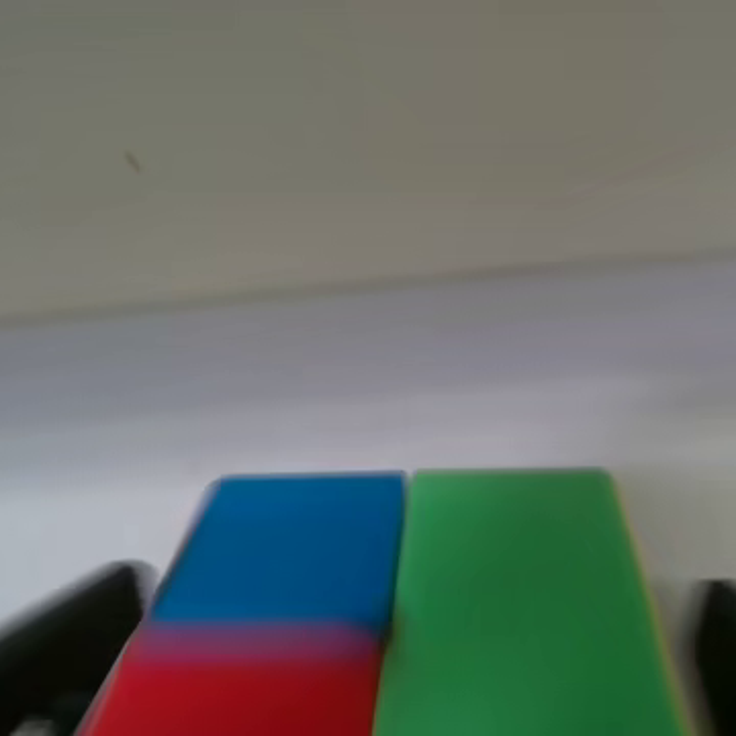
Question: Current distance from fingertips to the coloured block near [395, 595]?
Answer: The fingertips are 22 mm from the coloured block near [395, 595].

